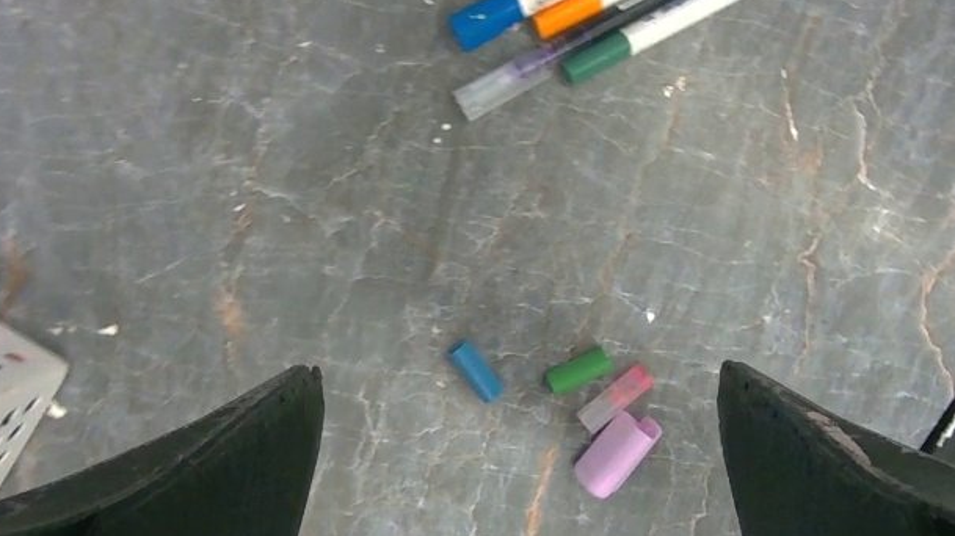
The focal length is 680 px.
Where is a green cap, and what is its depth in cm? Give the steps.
Position in the image: (606, 52)
Opposite edges: (564, 75), (628, 40)
Apparent size = √((628 − 564)² + (75 − 40)²) = 73 px
Actual size ≈ 3.2 cm
Distance from the camera = focal length × actual size ÷ apparent size = 680 × 3.2 ÷ 73 = 29.8 cm
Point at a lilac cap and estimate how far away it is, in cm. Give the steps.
Position in the image: (615, 455)
Opposite edges: (587, 488), (643, 419)
Apparent size = √((643 − 587)² + (488 − 419)²) = 89 px
Actual size ≈ 4.2 cm
Distance from the camera = focal length × actual size ÷ apparent size = 680 × 4.2 ÷ 89 = 32.1 cm
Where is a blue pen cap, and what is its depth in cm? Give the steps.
Position in the image: (468, 361)
Opposite edges: (457, 345), (496, 396)
Apparent size = √((496 − 457)² + (396 − 345)²) = 64 px
Actual size ≈ 3.1 cm
Distance from the camera = focal length × actual size ÷ apparent size = 680 × 3.1 ÷ 64 = 32.9 cm
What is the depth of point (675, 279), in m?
0.33
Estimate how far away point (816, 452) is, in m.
0.10
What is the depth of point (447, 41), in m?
0.31
